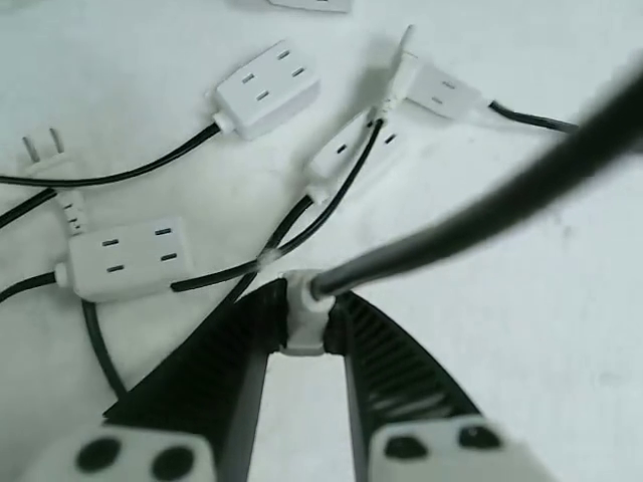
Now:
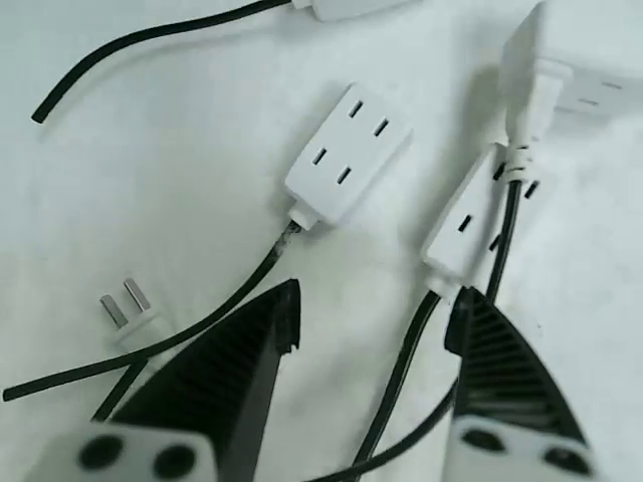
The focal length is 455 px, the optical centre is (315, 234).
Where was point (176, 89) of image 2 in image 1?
[144, 13]
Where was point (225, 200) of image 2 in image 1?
[161, 100]
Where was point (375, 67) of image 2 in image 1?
[303, 44]
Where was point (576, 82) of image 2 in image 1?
[428, 78]
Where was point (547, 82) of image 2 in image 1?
[407, 67]
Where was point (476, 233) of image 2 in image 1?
[346, 155]
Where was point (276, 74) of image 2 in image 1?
[229, 26]
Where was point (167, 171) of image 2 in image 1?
[117, 67]
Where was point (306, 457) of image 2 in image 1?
[174, 306]
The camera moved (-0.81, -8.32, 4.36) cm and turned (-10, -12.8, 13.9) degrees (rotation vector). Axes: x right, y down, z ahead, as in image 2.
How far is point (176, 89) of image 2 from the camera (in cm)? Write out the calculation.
Same point in image 1: (144, 13)
Lens distortion: small
With the camera's turn undone = (144, 13) rotated by (10, 12.8, -13.9) degrees = (184, -35)
Disparity in y = -35 - 89 = -124 px
Pixels from centre = -35 - 234 = -269 px
Depth = (focal length * move down - pixels from centre * move ahead) / disparity = (455 * (-8.32) - (-269) * 4.36) / (-124) = (-3785.6 - (-1172.84)) / (-124) = -2612.76 / (-124) = 21.1 cm
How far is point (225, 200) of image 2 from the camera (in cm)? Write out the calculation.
Same point in image 1: (161, 100)
Lens distortion: small
With the camera's turn undone = (161, 100) rotated by (10, 12.8, -13.9) degrees = (225, 49)
Disparity in y = 49 - 200 = -151 px
Pixels from centre = 49 - 234 = -185 px
Depth = (focal length * move down - pixels from centre * move ahead) / disparity = (455 * (-8.32) - (-185) * 4.36) / (-151) = (-3785.6 - (-806.6)) / (-151) = -2979 / (-151) = 19.7 cm
